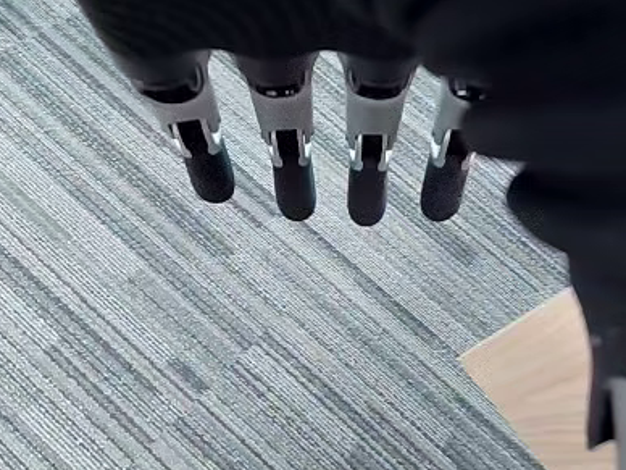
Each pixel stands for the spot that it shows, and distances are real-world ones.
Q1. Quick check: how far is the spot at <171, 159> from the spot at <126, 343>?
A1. Approximately 226 mm

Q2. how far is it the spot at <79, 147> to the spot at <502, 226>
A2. Approximately 519 mm

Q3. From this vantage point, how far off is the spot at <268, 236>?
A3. Approximately 580 mm

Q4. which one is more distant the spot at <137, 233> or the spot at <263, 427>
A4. The spot at <137, 233>

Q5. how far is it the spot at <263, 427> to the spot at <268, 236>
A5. Approximately 216 mm

